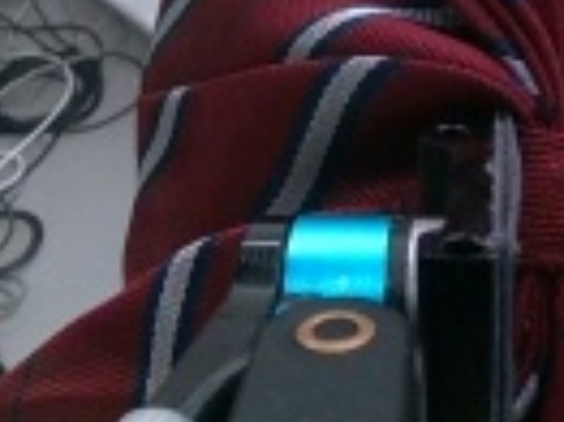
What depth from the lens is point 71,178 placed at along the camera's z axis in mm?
1443

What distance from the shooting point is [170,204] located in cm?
12.4

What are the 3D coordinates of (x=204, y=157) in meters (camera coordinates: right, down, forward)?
(-0.009, -0.007, 0.116)

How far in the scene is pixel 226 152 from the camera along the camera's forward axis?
112 mm

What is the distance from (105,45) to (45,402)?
1.576 m

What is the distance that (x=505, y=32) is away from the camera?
9.3 centimetres

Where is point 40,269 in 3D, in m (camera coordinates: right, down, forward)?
(-0.306, 0.073, 1.337)

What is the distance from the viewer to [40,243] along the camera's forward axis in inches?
53.63

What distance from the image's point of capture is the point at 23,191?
1438mm

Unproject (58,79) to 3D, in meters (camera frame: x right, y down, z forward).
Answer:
(-0.346, -0.213, 1.591)

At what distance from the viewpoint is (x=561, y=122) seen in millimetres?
91

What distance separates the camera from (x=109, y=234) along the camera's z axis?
4.458ft

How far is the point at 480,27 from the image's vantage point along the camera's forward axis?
9.4 centimetres

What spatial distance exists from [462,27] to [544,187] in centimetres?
1.9
